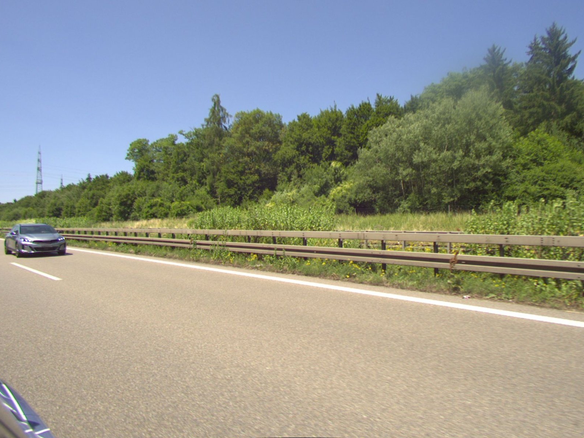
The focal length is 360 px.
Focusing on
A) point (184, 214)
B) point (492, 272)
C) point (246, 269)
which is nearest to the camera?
point (492, 272)

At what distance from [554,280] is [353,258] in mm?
4156

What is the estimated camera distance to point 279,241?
11.7 m

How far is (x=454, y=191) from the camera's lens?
35.6 metres

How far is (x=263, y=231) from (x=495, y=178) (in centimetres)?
3001

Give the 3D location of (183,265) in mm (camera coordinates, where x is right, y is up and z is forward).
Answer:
(-3783, -1566, 12877)

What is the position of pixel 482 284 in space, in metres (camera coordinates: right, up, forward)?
(3.58, -1.20, 6.76)

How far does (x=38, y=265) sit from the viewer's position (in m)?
13.5

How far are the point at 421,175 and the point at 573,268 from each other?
34683mm

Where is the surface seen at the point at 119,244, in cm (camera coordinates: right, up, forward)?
(-879, -124, 1886)

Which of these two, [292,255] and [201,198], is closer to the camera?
[292,255]

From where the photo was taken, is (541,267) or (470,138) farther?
(470,138)

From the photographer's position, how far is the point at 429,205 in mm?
37081

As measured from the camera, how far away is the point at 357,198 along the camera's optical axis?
137 ft

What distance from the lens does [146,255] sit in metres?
16.2

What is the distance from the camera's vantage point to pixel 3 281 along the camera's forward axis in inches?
387

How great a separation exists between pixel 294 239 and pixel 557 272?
7.22 meters

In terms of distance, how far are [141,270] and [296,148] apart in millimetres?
69078

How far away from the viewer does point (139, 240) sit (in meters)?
17.9

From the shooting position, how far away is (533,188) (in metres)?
30.7

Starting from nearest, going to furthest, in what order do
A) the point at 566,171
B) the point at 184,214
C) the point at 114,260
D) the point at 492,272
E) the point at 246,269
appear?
the point at 492,272, the point at 246,269, the point at 114,260, the point at 566,171, the point at 184,214

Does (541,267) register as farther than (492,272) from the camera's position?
No

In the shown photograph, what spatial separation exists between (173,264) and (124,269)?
175 centimetres
